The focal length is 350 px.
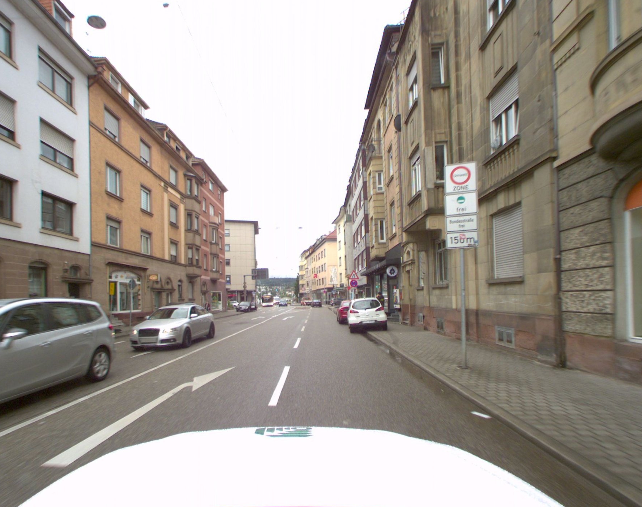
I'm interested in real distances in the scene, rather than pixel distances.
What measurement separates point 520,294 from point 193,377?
7592 mm

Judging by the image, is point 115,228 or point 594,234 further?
point 115,228

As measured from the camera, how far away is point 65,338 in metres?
5.32

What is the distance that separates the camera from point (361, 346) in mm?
11126

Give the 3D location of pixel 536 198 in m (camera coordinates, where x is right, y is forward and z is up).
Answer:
(4.42, 8.12, 1.07)

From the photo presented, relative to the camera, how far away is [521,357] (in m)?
8.21

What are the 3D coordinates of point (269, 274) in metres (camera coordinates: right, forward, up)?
(-8.77, 56.45, -3.39)

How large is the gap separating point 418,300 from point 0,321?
49.9 feet

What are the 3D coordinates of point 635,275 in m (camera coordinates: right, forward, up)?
(5.00, 6.33, -0.41)

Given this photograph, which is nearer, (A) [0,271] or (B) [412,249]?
(A) [0,271]

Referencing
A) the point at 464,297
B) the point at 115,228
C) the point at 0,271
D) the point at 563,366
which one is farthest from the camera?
the point at 115,228

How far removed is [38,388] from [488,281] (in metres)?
10.3

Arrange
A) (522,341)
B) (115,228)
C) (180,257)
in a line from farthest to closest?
(180,257), (115,228), (522,341)

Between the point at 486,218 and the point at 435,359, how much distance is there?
4418 millimetres

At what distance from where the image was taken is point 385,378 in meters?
6.74

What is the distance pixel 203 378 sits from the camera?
6364 millimetres

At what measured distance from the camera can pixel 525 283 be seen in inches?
336

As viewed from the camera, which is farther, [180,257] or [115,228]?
[180,257]

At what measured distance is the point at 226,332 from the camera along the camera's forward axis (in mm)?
16390

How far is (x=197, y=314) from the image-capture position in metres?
12.1

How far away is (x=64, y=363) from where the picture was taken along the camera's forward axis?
511 cm

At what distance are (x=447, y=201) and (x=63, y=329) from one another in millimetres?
7693

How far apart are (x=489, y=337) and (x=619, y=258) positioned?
440cm
